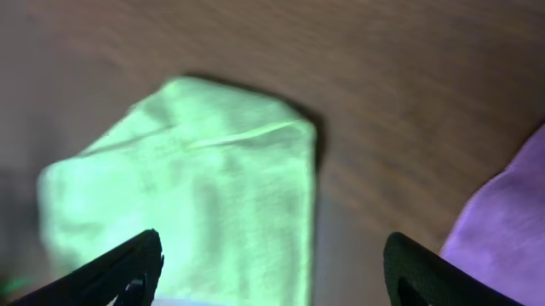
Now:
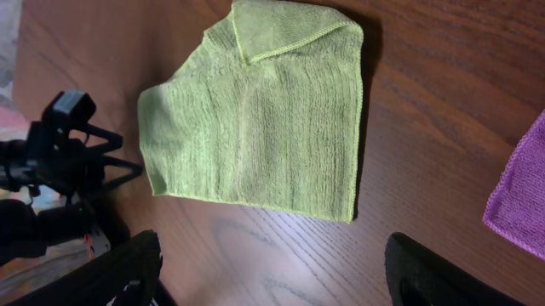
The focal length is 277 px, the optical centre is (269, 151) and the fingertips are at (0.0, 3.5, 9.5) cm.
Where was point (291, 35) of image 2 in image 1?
[239, 124]
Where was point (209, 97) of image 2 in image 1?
[142, 178]
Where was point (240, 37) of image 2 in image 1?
[182, 119]
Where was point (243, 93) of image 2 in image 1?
[184, 177]
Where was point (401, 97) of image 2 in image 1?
[348, 192]
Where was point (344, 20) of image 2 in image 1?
[294, 117]
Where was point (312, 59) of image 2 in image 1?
[260, 149]
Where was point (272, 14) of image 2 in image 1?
[218, 100]
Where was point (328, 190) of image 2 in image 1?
[281, 282]
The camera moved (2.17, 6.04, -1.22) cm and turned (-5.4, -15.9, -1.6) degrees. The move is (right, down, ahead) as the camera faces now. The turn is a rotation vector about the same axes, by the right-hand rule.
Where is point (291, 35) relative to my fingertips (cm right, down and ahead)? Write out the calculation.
Same point in image 1: (239, 124)
Lens distortion: small
Corrected for the turn = (239, 124) rotated by (5.4, 15.9, 1.6) degrees = (318, 97)
Parallax in y = 97 − 35 = 62 px
Pixels from centre = 97 − 151 = -54 px
Depth = (focal length × move down − pixels from centre × move ahead) ÷ parallax = (277 × 6.04 − (-54) × (-1.22)) ÷ 62 = (1673.08 − 65.88) ÷ 62 = 1607.2 ÷ 62 = 25.9 cm
Right of the camera = (x − centre x) × depth ÷ focal length = (291 − 269) × 25.9 ÷ 277 = 2.1 cm
Down from the camera = (y − centre y) × depth ÷ focal length = (35 − 151) × 25.9 ÷ 277 = -10.8 cm
From the fingertips = (right, down, depth) − fingertips = (2.1, -10.8, 25.9) − (0.0, 3.5, 9.5) = (2.1, -14.3, 16.4) cm
Is that point where the fingertips would close? no
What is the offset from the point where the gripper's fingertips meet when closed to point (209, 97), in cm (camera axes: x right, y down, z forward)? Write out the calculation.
Same point in image 1: (142, 178)
Lens distortion: small
Corrected for the turn = (142, 178) rotated by (5.4, 15.9, 1.6) degrees = (227, 148)
Parallax in y = 148 − 97 = 51 px
Pixels from centre = 148 − 151 = -3 px
Depth = (focal length × move down − pixels from centre × move ahead) ÷ parallax = (277 × 6.04 − (-3) × (-1.22)) ÷ 51 = (1673.08 − 3.66) ÷ 51 = 1669.42 ÷ 51 = 32.7 cm
Right of the camera = (x − centre x) × depth ÷ focal length = (209 − 269) × 32.7 ÷ 277 = -7.1 cm
Down from the camera = (y − centre y) × depth ÷ focal length = (97 − 151) × 32.7 ÷ 277 = -6.4 cm
From the fingertips = (right, down, depth) − fingertips = (-7.1, -6.4, 32.7) − (0.0, 3.5, 9.5) = (-7.1, -9.9, 23.2) cm
Is that point where the fingertips would close? no
